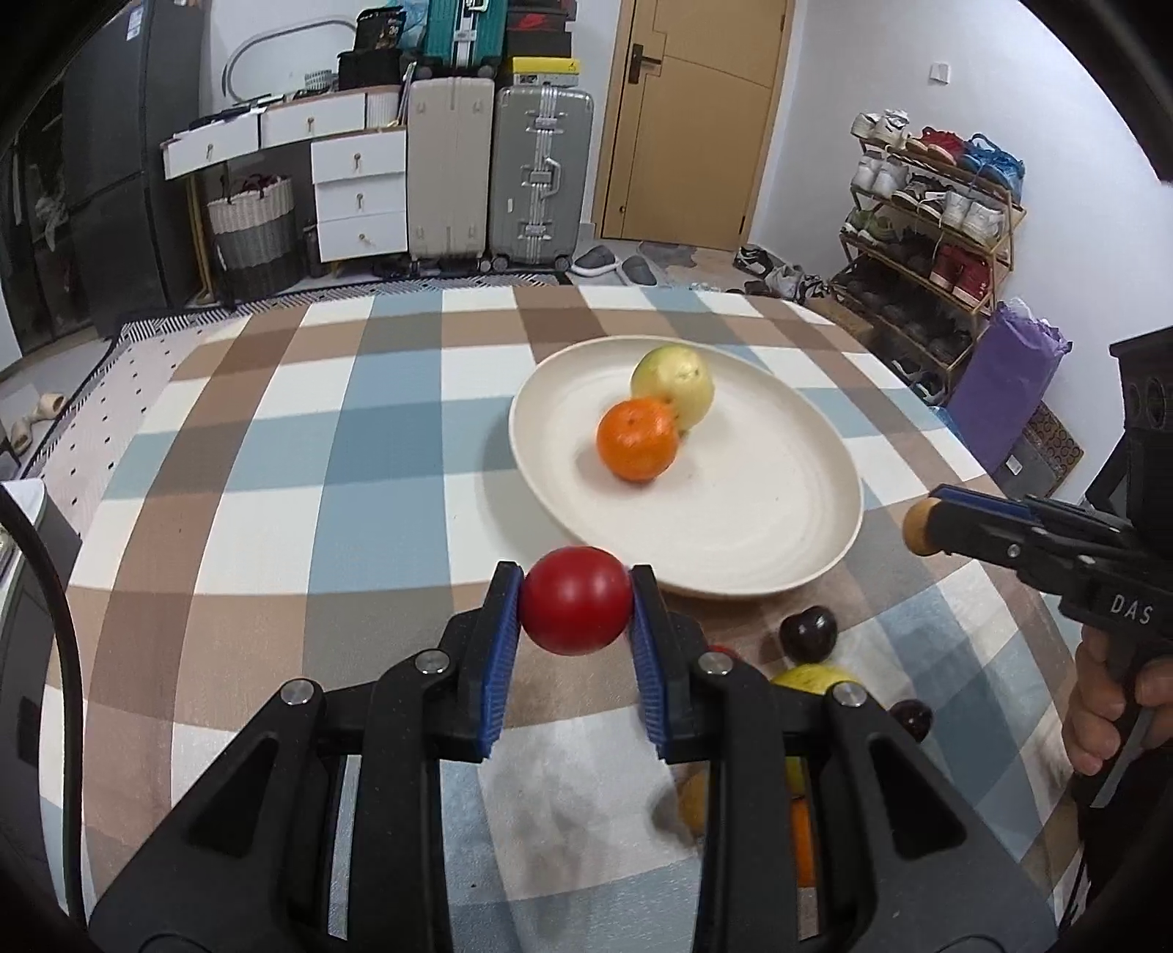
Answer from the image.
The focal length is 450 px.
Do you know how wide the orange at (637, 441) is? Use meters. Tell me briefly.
Edge to edge, the orange at (637, 441) spans 0.044 m.
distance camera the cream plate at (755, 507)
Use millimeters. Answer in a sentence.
The estimated depth of the cream plate at (755, 507) from the camera is 253 mm.
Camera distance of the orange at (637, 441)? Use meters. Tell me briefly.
The orange at (637, 441) is at a depth of 0.237 m.
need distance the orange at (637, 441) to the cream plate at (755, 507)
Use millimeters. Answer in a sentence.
Measured in 3D, the distance from the orange at (637, 441) to the cream plate at (755, 507) is 86 mm.
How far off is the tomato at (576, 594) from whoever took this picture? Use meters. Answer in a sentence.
In this image, the depth of the tomato at (576, 594) is roughly 0.094 m.
